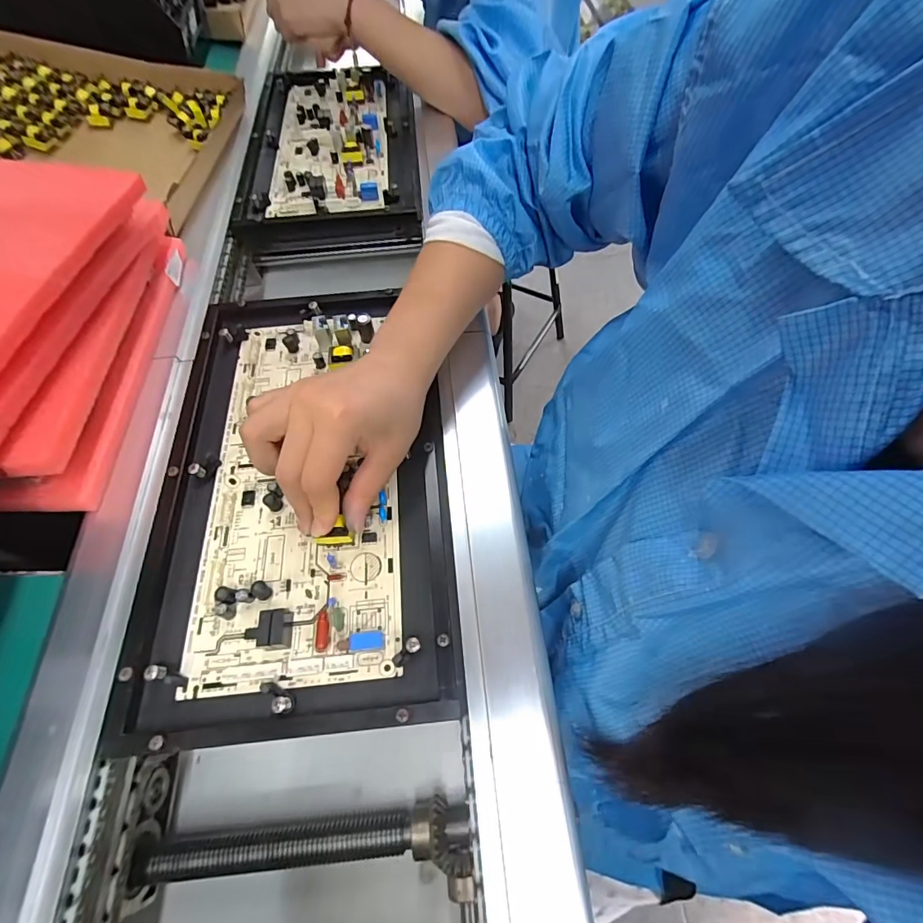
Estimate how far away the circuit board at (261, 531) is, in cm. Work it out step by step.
Edges: (269, 326), (281, 694)
Physical size ≈ 26.2 cm
Size in the image = √((281 − 269)² + (694 − 326)²) = 368 px
Focal length ≈ 460 px
Depth = focal length × physical size ÷ size in the image = 460 × 26.2 ÷ 368 = 32.8 cm
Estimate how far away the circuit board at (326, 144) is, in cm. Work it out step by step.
Edges: (336, 71), (335, 213)
Physical size ≈ 16.8 cm
Size in the image = √((336 − 335)² + (213 − 71)²) = 142 px
Depth = focal length × physical size ÷ size in the image = 460 × 16.8 ÷ 142 = 54.4 cm
